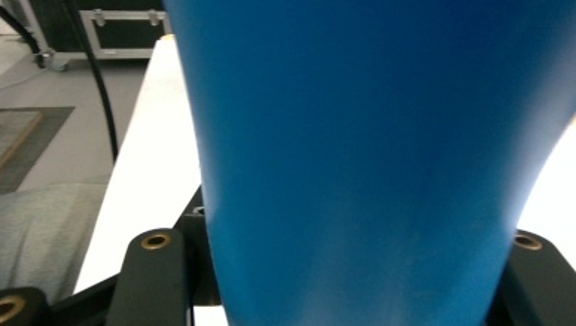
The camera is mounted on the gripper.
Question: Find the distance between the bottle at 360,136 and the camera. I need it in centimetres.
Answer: Roughly 4.0 cm from the viewpoint.

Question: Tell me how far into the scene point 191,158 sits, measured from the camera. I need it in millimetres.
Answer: About 303 mm.

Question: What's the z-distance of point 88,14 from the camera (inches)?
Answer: I'd estimate 62.7 in.

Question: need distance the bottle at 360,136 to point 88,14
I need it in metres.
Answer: Close to 1.986 m.

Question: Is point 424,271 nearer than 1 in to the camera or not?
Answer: No

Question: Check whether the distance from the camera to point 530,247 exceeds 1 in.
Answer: Yes

